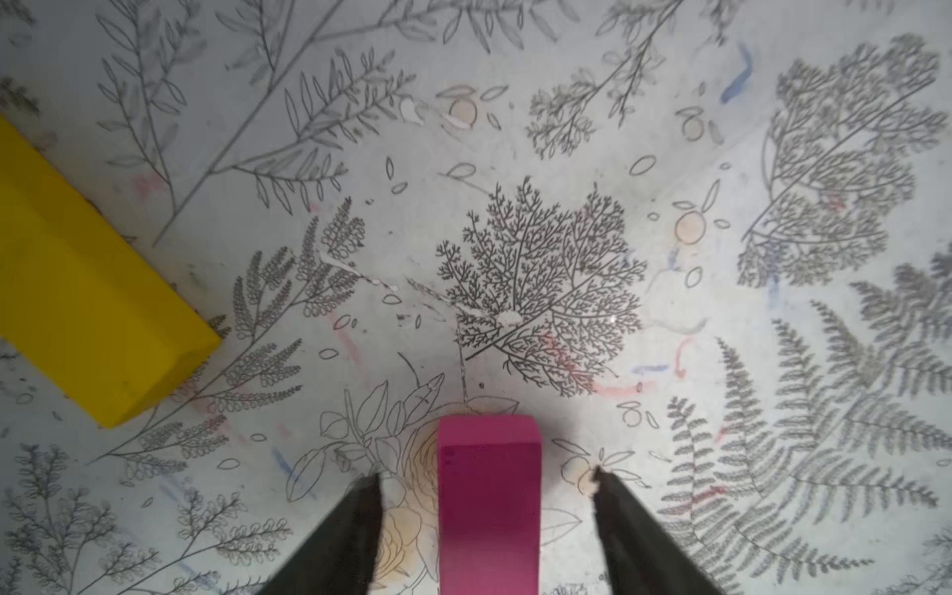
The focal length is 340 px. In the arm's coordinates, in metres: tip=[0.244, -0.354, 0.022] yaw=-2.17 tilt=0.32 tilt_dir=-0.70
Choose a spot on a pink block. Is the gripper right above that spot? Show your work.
Pink block: at (489, 505)
Spot straight below the gripper: (481, 489)
Error right in the picture ~ 0.002 m
Error up in the picture ~ 0.002 m
Picture right, in the arm's axes = (cos(yaw), sin(yaw)) = (cos(-2.17), sin(-2.17)) = (-0.564, -0.826)
Picture up, in the arm's axes = (-sin(yaw), cos(yaw)) = (0.826, -0.564)
Move = error right * picture right + error up * picture up = 0.002 * (-0.564, -0.826) + 0.002 * (0.826, -0.564) = (0.001, -0.003) m
Target = tip + move = (0.244, -0.354) + (0.001, -0.003) = (0.245, -0.357) m
Distance to move = sqrt(0.001**2 + (-0.003)**2) = 0.003 m
Lined up (within 0.02 m)? 0.003 < 0.02, so yes
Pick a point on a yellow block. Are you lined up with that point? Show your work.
Yellow block: at (87, 289)
Spot straight below the gripper: (481, 489)
Error right in the picture ~ -0.090 m
Error up in the picture ~ 0.055 m
Picture right, in the arm's axes = (cos(yaw), sin(yaw)) = (cos(-2.17), sin(-2.17)) = (-0.564, -0.826)
Picture up, in the arm's axes = (-sin(yaw), cos(yaw)) = (0.826, -0.564)
Move = error right * picture right + error up * picture up = -0.090 * (-0.564, -0.826) + 0.055 * (0.826, -0.564) = (0.096, 0.043) m
Target = tip + move = (0.244, -0.354) + (0.096, 0.043) = (0.340, -0.311) m
Distance to move = sqrt(0.096**2 + 0.043**2) = 0.105 m
Lined up (within 0.02 m)? 0.105 >= 0.02, so no
